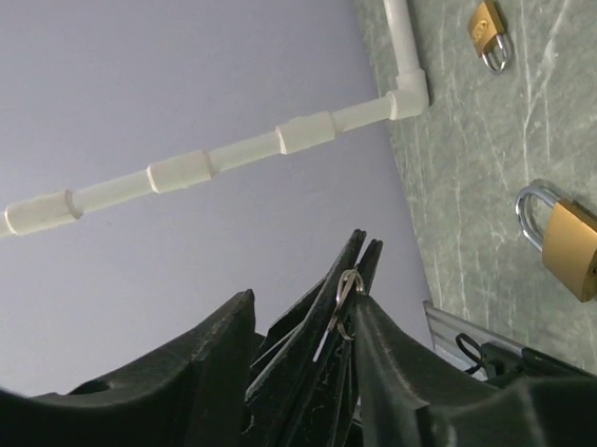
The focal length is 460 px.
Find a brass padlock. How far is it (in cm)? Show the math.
Location: (484, 24)
Endpoints: (474, 43), (506, 32)
Apparent size = √((506 - 474)² + (43 - 32)²) = 34 px
True size ≈ 2.9 cm
Distance from the camera = focal length × true size / apparent size = 460 × 2.9 / 34 = 39.2 cm
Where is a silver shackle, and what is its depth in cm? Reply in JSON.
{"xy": [534, 190], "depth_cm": 38.4}
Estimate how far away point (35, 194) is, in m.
0.668
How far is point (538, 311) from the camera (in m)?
0.443
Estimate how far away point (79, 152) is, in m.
0.674
